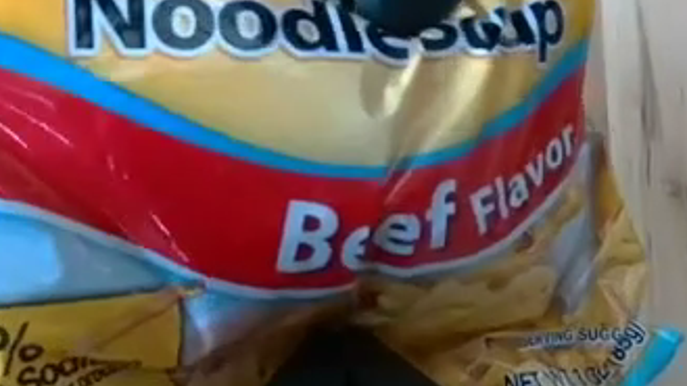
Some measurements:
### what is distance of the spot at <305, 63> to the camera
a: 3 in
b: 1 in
a: 3 in

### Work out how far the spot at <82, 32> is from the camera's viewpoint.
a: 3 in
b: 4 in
a: 3 in

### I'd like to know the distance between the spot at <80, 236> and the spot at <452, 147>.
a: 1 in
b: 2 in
b: 2 in

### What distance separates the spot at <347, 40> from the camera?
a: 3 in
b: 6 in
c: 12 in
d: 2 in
a: 3 in

